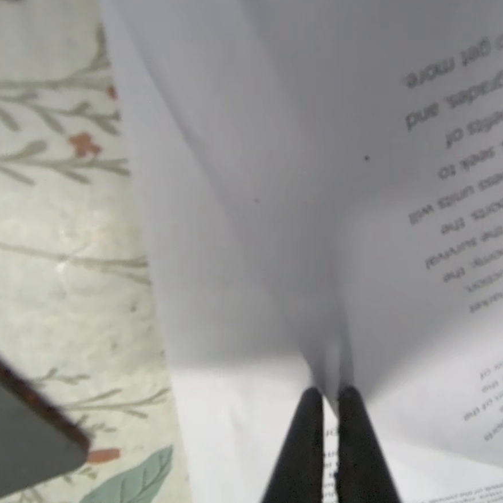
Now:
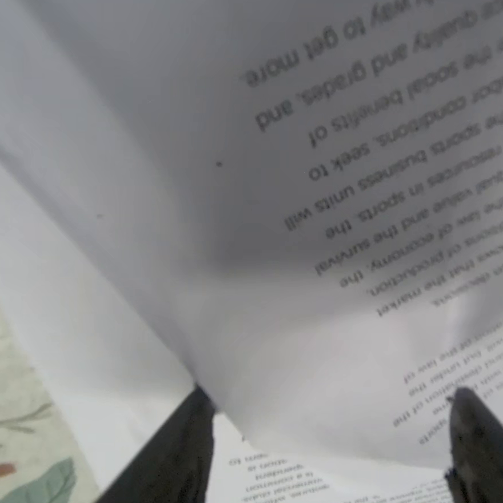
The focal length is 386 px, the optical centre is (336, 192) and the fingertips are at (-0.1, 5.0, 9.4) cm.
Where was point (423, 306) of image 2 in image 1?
out of view
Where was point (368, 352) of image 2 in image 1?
[455, 347]
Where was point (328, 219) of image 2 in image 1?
[446, 216]
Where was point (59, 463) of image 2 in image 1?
[160, 451]
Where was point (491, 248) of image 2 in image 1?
out of view
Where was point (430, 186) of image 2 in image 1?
out of view
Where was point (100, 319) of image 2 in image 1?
[233, 305]
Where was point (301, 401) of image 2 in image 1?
[388, 397]
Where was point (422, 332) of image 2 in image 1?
out of view
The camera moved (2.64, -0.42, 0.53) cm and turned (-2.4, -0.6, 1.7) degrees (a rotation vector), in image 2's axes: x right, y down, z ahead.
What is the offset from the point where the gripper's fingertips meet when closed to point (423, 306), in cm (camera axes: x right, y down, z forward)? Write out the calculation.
Same point in image 1: out of view, so can't triangulate
Depth ≈ 9.6 cm
Right of the camera = (x - centre x) · depth / focal length = (423 - 336) · 9.6 / 386 = 2.2 cm
Down from the camera = (y - centre y) · depth / focal length = (306 - 192) · 9.6 / 386 = 2.8 cm
From the fingertips = (right, down, depth) - fingertips = (2.2, 2.8, 9.6) - (-0.1, 5.0, 9.4) = (2.3, -2.2, 0.2) cm
Is that point where the fingertips would close? no
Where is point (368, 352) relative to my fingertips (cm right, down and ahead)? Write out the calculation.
Same point in image 1: (455, 347)
Lens distortion: small
With the camera's turn undone = (455, 347) rotated by (2.4, 0.6, -1.7) degrees = (462, 325)
Parallax in x = 462 - 368 = 94 px
Pixels from centre = 462 - 336 = 126 px
Depth = (focal length · move right - pixels from centre · move ahead) / parallax = (386 · 2.64 - 126 · 0.53) / 94 = (1019.04 - 66.78) / 94 = 952.26 / 94 = 10.1 cm
Right of the camera ≈ 0.9 cm
Down from the camera ≈ 3.9 cm
From the fingertips = (right, down, depth) - fingertips = (0.9, 3.9, 10.1) - (-0.1, 5.0, 9.4) = (1.0, -1.1, 0.7) cm
Is that point where the fingertips would close? maybe
